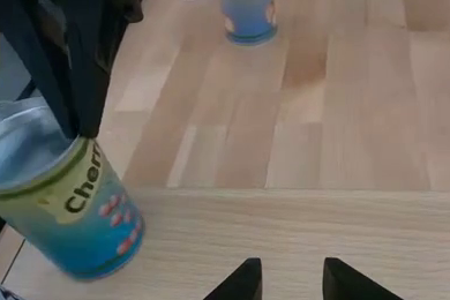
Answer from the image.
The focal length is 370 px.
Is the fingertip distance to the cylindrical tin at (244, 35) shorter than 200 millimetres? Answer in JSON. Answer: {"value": false}
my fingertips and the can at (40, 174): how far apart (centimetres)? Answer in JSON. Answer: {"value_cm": 13.4}
